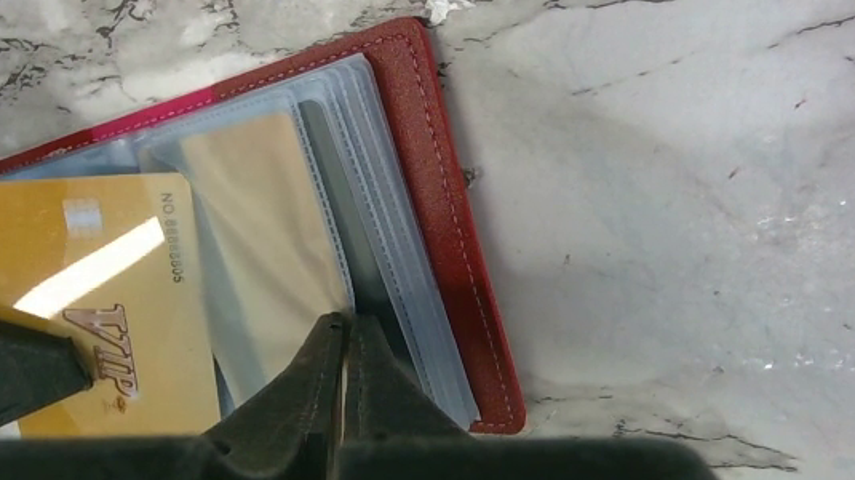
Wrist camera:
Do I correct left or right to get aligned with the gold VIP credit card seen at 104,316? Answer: Left.
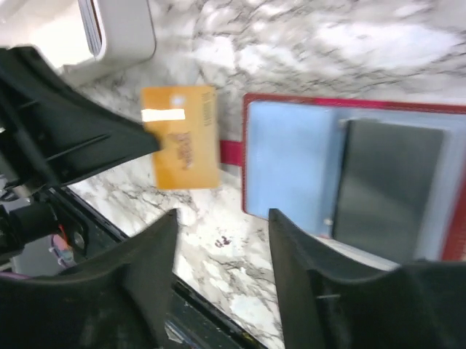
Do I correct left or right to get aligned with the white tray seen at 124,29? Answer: Left.
